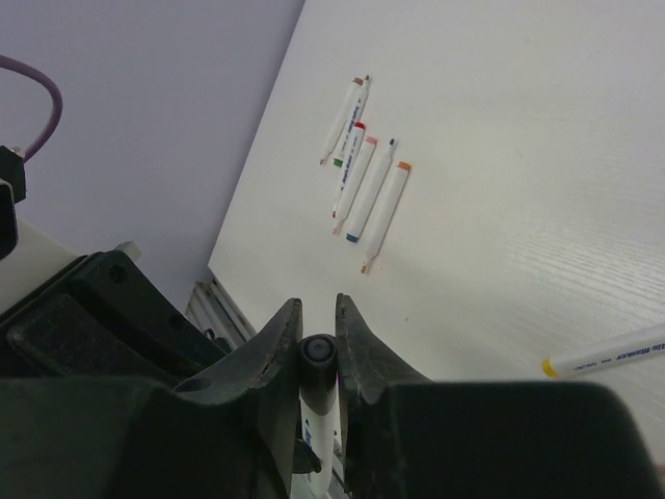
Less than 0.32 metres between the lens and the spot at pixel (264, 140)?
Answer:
No
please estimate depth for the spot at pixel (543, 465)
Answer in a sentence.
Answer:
In this image, the depth of the spot at pixel (543, 465) is roughly 0.030 metres.
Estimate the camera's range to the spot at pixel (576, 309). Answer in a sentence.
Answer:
The spot at pixel (576, 309) lies at roughly 0.236 metres from the camera.
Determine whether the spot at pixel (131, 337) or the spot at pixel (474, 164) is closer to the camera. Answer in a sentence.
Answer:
When the spot at pixel (131, 337) and the spot at pixel (474, 164) are compared by distance to the camera, the closer is the spot at pixel (131, 337).
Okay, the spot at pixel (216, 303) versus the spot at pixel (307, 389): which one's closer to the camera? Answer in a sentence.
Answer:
Weighing the spot at pixel (216, 303) against the spot at pixel (307, 389) for camera distance, the nearer is the spot at pixel (307, 389).
